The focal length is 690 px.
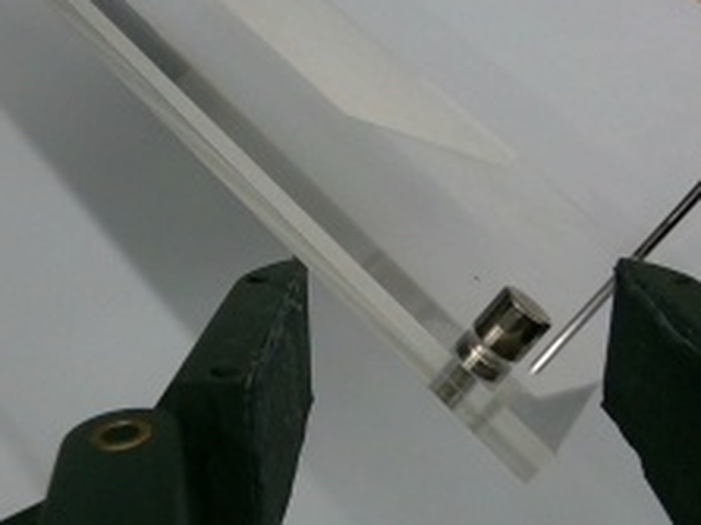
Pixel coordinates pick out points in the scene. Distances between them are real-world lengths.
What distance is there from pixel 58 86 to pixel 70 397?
0.142m

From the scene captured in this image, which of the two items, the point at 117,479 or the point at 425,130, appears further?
the point at 425,130

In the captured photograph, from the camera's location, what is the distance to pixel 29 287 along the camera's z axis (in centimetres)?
24.4

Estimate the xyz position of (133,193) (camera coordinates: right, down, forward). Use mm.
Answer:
(-83, -27, 272)

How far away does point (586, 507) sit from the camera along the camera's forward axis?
22.5 centimetres

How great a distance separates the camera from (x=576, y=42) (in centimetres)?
37.7

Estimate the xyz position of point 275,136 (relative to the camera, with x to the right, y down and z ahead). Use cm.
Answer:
(-3.2, -5.5, 30.1)

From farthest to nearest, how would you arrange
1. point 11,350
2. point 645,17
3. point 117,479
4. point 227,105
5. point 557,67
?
point 645,17, point 557,67, point 227,105, point 11,350, point 117,479

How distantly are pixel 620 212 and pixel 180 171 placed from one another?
0.640 feet

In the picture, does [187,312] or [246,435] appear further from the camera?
[187,312]

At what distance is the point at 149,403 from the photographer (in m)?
0.226

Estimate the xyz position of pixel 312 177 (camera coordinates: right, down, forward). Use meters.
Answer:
(-0.015, -0.036, 0.291)

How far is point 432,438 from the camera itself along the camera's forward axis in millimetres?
232

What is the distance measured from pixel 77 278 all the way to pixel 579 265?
198 mm

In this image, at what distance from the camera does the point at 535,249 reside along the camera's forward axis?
11.28 inches

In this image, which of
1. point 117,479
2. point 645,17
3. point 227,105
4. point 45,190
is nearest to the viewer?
point 117,479

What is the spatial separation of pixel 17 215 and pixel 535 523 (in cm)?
21.3

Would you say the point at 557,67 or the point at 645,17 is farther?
the point at 645,17

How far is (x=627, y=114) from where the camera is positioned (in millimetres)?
349

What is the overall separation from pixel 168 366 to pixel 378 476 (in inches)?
3.12

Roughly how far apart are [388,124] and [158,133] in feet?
0.330

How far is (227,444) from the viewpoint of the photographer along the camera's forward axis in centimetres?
7.2

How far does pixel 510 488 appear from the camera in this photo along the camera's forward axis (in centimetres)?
22.5
